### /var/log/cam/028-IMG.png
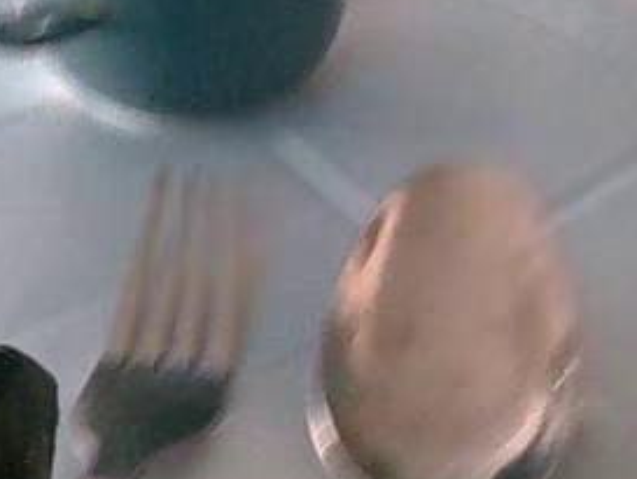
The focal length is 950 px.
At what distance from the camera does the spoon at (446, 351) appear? 139 millimeters
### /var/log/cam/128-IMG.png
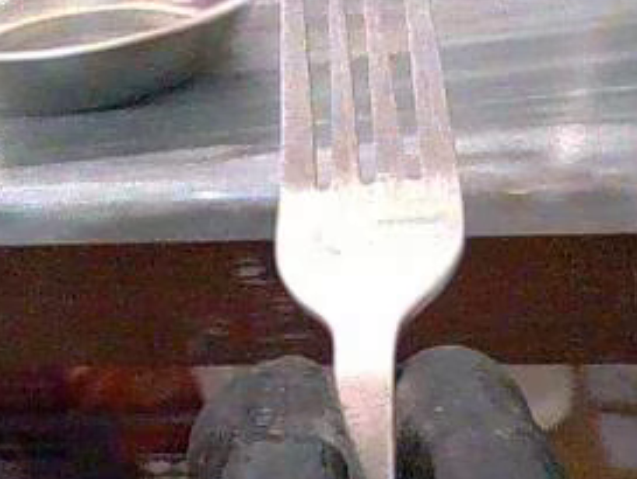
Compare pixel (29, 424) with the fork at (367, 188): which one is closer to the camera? the fork at (367, 188)
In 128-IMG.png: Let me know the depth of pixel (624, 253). 270 millimeters
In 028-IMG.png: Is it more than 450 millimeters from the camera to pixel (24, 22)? no
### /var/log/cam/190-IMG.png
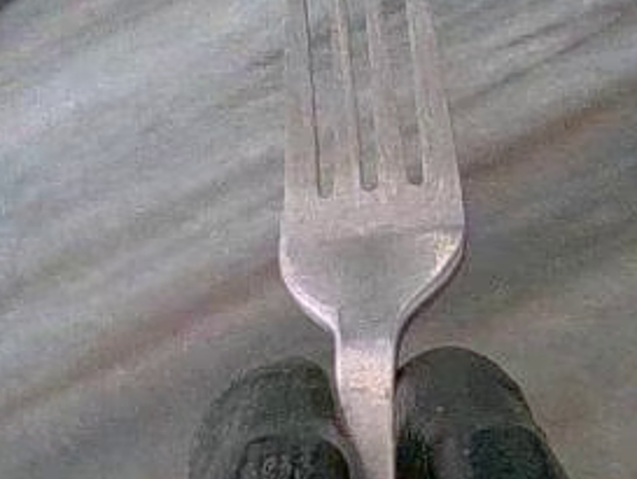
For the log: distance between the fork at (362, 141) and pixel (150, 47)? 95 millimeters
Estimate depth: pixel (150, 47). 225 millimeters
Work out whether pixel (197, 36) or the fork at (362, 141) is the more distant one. pixel (197, 36)
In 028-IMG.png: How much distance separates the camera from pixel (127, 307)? 157 millimeters
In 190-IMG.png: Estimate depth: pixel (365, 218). 132 millimeters
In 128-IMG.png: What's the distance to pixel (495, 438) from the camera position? 76 millimeters
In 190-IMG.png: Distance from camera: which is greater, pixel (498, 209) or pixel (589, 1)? pixel (589, 1)
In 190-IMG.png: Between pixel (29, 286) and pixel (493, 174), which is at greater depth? pixel (29, 286)
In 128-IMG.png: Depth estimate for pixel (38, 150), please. 300 millimeters
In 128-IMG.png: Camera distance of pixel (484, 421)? 79 millimeters
